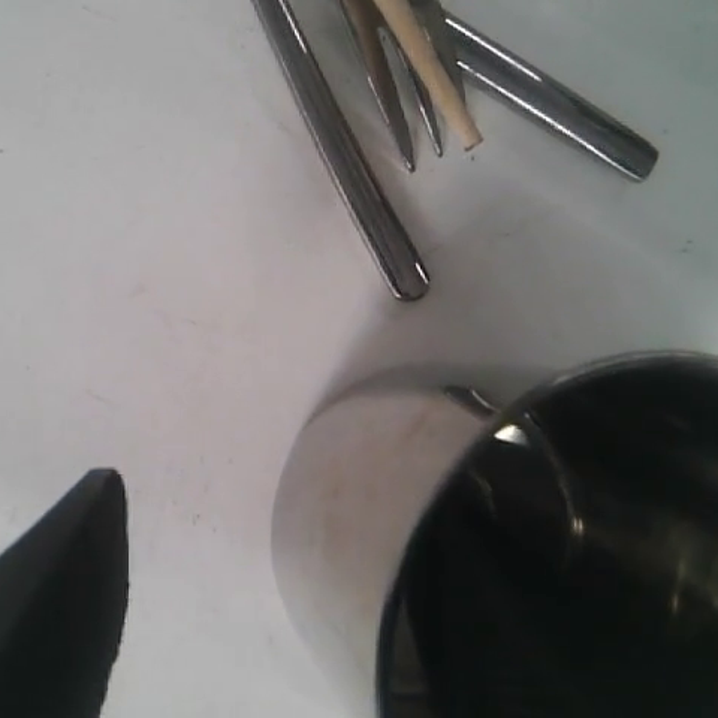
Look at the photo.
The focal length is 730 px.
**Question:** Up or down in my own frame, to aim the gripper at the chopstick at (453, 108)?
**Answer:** It's up in the gripper's frame.

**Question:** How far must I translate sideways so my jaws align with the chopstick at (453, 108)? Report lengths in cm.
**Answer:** 4.1 centimeters right, roughly.

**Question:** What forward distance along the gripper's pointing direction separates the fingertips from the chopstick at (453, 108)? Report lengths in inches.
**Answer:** Still 2.6 inches.

